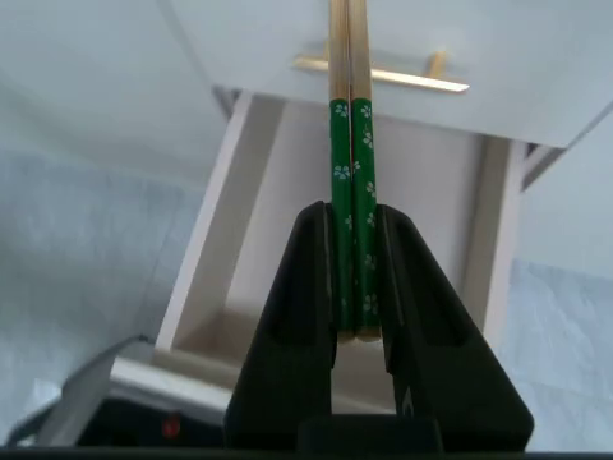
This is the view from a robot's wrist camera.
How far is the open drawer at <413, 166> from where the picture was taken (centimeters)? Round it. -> 63 cm or so.
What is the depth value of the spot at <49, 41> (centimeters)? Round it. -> 49 cm or so.
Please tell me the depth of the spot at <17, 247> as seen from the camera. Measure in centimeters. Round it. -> Looks like 109 cm.
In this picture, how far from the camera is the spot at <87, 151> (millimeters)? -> Roughly 890 mm.
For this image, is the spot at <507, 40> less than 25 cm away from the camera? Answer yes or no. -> no
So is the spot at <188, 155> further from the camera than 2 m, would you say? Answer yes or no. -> no
